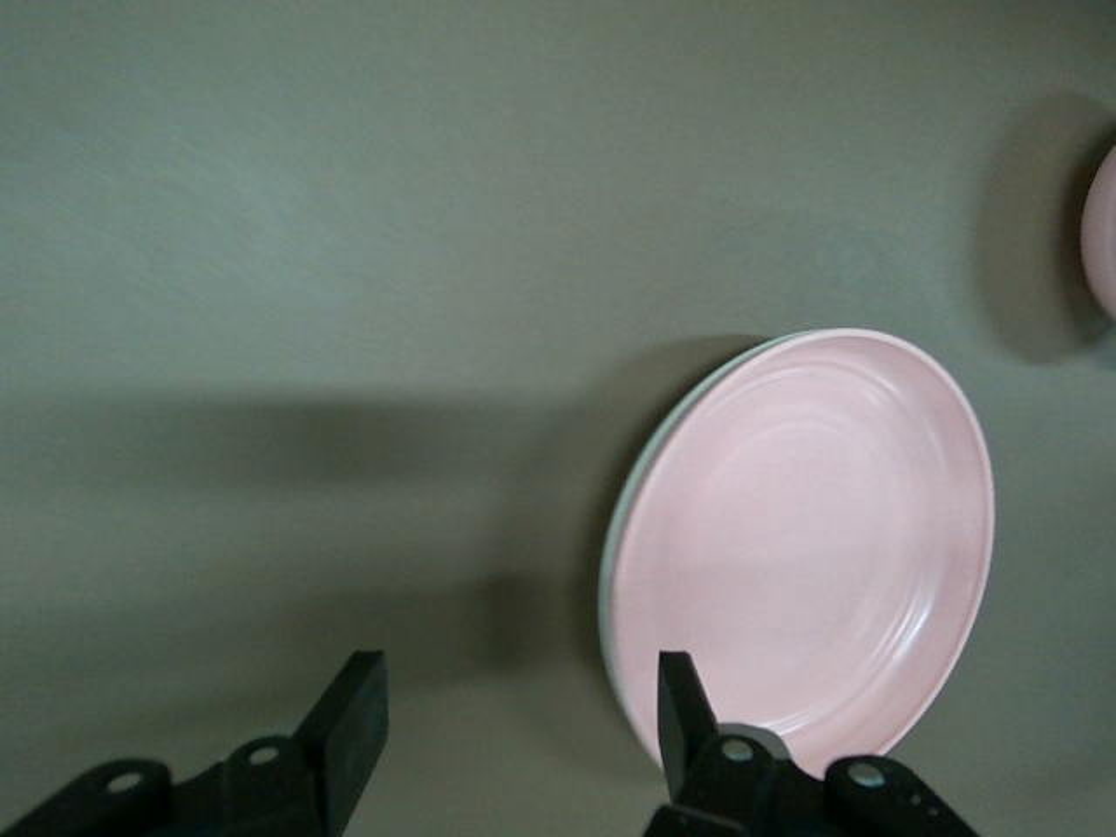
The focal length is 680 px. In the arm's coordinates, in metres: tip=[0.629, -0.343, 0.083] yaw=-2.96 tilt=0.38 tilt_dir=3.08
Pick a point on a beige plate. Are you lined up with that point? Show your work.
Beige plate: at (609, 565)
Going straight down, the gripper lands at: (447, 559)
Offset right in the image ≈ 0.056 m
Offset up in the image ≈ -0.005 m
Image right, in the arm's axes = (cos(yaw), sin(yaw)) = (cos(-2.96), sin(-2.96)) = (-0.984, -0.181)
Image up, in the arm's axes = (-sin(yaw), cos(yaw)) = (0.181, -0.984)
Move = offset right × image right + offset up × image up = 0.056 × (-0.984, -0.181) + (-0.005) × (0.181, -0.984) = (-0.056, -0.005) m
New position = tip + move = (0.629, -0.343) + (-0.056, -0.005) = (0.573, -0.348) m
Distance to move = √((-0.056)² + (-0.005)²) = 0.056 m
Lined up (within 0.02 m)? 0.056 ≥ 0.02, so no
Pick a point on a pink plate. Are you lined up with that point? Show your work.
Pink plate: at (820, 543)
Going straight down, the gripper lands at: (447, 559)
Offset right in the image ≈ 0.163 m
Offset up in the image ≈ -0.015 m (measured in the arm's xy plane; from this camera angle, the point appears above the landing spot)
Image right, in the arm's axes = (cos(yaw), sin(yaw)) = (cos(-2.96), sin(-2.96)) = (-0.984, -0.181)
Image up, in the arm's axes = (-sin(yaw), cos(yaw)) = (0.181, -0.984)
Move = offset right × image right + offset up × image up = 0.163 × (-0.984, -0.181) + (-0.015) × (0.181, -0.984) = (-0.163, -0.015) m
New position = tip + move = (0.629, -0.343) + (-0.163, -0.015) = (0.466, -0.358) m
Distance to move = √((-0.163)² + (-0.015)²) = 0.164 m
Lined up (within 0.02 m)? 0.164 ≥ 0.02, so no
